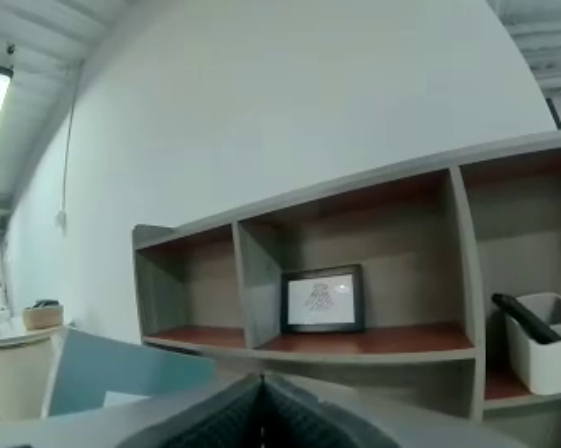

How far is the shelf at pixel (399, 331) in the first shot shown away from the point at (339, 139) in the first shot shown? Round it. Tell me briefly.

The distance is about 35 cm.

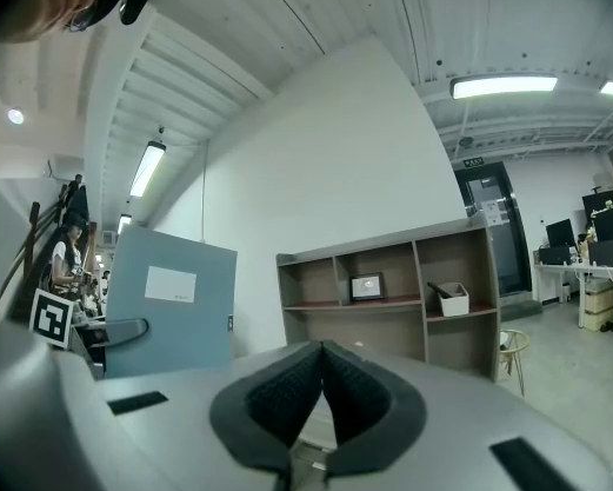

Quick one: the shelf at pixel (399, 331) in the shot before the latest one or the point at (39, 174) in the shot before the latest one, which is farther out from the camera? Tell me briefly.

I'd go with the point at (39, 174) in the shot before the latest one.

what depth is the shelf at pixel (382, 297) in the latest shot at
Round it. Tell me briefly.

It's about 66 cm away.

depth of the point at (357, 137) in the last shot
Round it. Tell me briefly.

82 cm, roughly.

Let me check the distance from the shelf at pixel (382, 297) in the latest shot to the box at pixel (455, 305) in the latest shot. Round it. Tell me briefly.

~28 cm

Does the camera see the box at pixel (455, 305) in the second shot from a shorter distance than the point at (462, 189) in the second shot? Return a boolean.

true

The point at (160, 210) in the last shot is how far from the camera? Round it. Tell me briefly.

Roughly 262 cm from the viewpoint.

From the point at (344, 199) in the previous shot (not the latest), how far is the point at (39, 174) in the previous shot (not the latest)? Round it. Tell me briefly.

Around 247 cm, point to point.

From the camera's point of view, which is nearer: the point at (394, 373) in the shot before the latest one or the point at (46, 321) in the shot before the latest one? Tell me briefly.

The point at (394, 373) in the shot before the latest one, it seems.

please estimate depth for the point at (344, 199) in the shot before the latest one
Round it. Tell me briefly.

35 cm or so.

